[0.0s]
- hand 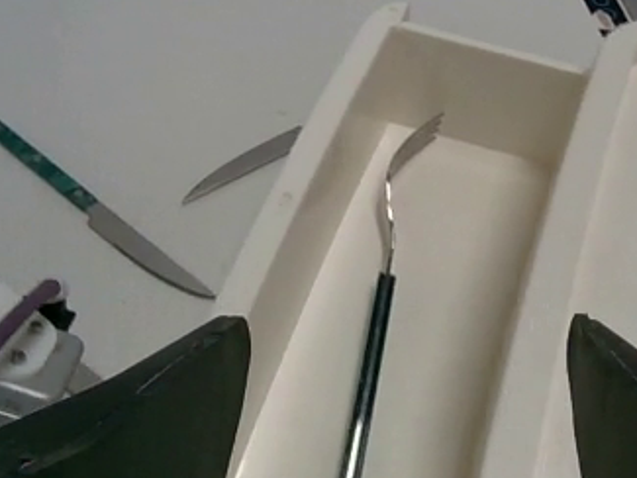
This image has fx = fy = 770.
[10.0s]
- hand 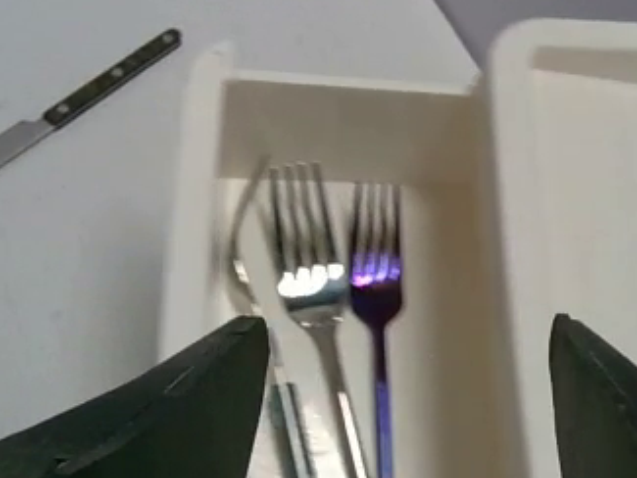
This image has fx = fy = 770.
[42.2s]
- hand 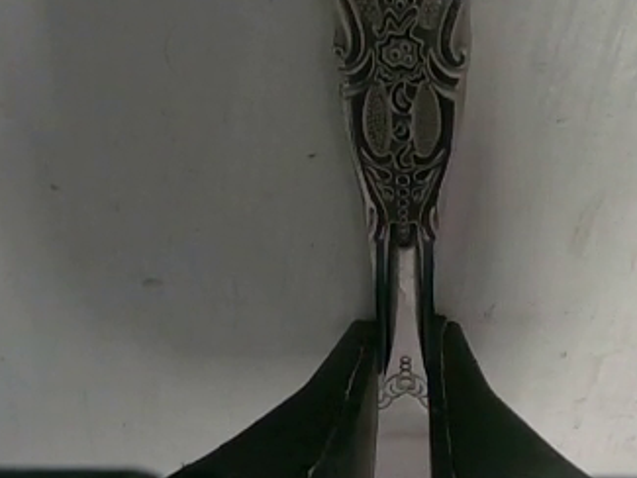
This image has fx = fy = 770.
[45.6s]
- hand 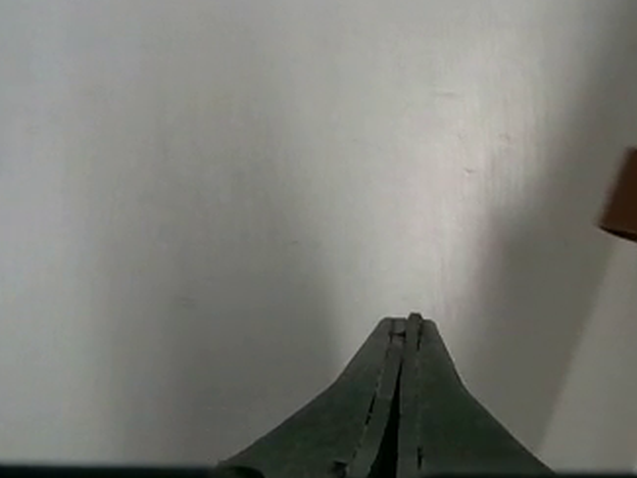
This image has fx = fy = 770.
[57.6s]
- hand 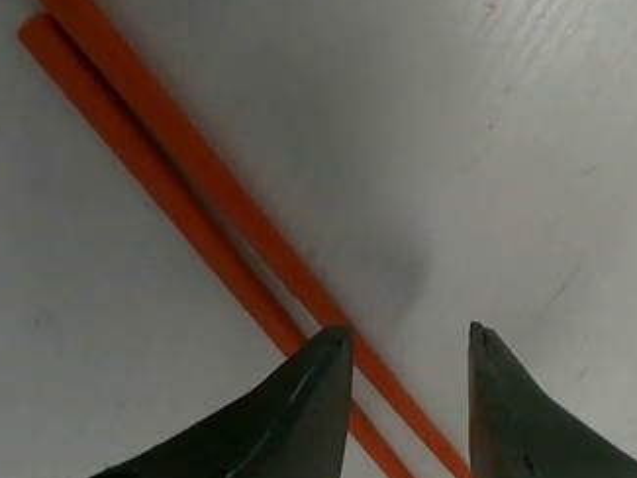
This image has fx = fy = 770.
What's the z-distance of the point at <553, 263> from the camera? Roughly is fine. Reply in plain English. About 176 millimeters.
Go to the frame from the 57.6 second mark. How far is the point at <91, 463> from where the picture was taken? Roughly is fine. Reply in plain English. 218 millimeters from the camera.
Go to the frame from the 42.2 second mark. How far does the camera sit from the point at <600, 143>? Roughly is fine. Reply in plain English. I'd say 118 millimeters.
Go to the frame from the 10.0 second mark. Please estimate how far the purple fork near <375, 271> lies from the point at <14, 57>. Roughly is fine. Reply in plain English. I get 354 millimeters.
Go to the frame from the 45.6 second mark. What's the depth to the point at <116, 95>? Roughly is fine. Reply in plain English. That's 289 millimeters.
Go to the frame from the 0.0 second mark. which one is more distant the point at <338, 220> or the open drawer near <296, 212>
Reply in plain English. The point at <338, 220>, it's more distant.
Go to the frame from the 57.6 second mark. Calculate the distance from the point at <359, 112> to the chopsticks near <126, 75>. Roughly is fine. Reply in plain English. Approximately 46 millimeters.
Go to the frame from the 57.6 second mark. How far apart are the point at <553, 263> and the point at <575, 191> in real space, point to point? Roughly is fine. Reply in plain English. About 20 millimeters.
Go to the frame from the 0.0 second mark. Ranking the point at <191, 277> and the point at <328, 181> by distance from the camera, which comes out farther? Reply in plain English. Looks like the point at <191, 277>.
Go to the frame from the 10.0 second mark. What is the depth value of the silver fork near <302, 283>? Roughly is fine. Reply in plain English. 319 millimeters, roughly.
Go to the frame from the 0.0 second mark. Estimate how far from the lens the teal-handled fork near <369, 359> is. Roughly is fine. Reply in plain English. It's about 333 millimeters away.
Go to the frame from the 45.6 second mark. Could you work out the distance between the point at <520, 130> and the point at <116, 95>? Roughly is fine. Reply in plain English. Best guess: 146 millimeters.
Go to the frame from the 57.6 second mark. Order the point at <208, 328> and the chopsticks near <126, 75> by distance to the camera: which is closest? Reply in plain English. The chopsticks near <126, 75> is the nearer one.
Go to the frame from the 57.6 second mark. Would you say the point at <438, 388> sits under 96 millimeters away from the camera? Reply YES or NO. NO
